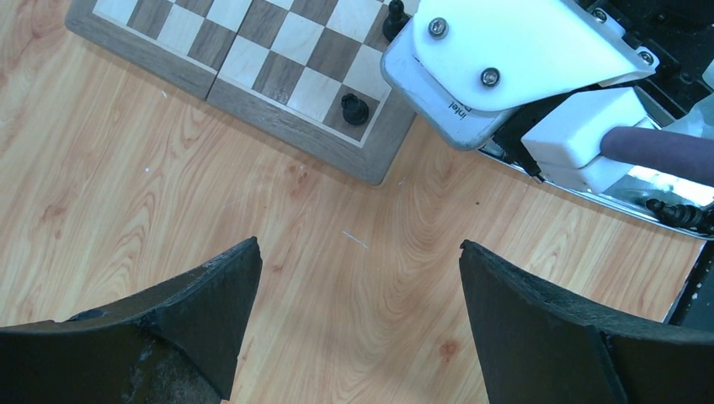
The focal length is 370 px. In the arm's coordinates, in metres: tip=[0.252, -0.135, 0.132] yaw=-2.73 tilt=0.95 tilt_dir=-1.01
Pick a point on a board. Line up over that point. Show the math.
Board: at (269, 58)
Where the gripper would land: (394, 236)
Error right in the image ≈ -0.086 m
Error up in the image ≈ 0.127 m
Image right, in the arm's axes = (cos(yaw), sin(yaw)) = (cos(-2.73), sin(-2.73)) = (-0.916, -0.400)
Image up, in the arm's axes = (-sin(yaw), cos(yaw)) = (0.400, -0.916)
Move = error right × image right + error up × image up = -0.086 × (-0.916, -0.400) + 0.127 × (0.400, -0.916) = (0.130, -0.082) m
Target = tip + move = (0.252, -0.135) + (0.130, -0.082) = (0.382, -0.217) m
Distance to move = √(0.130² + (-0.082)²) = 0.154 m
Lined up before the move (within 0.02 m)? 0.154 ≥ 0.02, so no
